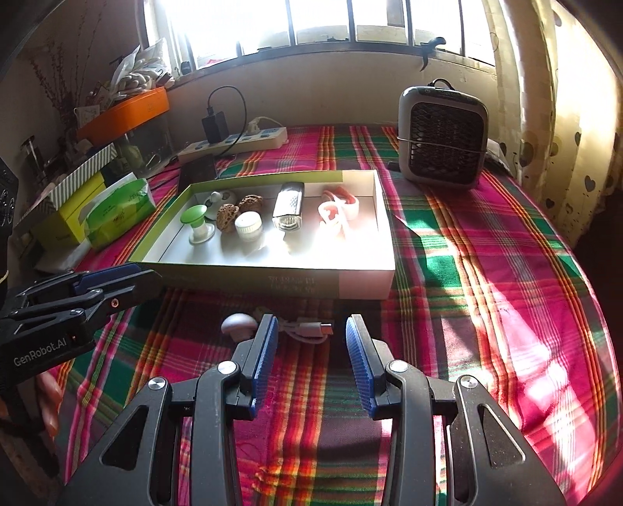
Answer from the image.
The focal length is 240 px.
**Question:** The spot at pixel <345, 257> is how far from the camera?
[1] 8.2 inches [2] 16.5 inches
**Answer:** [1]

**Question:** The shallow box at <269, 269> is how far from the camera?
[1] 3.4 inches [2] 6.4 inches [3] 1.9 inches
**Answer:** [2]

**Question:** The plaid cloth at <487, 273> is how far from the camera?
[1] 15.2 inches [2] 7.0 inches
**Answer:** [2]

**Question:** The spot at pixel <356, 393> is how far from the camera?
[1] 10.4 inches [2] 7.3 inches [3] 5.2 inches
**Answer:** [3]

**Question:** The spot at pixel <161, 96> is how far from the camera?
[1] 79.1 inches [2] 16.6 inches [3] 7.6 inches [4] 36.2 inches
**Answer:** [2]

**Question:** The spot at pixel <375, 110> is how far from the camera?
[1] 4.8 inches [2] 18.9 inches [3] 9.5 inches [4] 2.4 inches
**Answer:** [2]

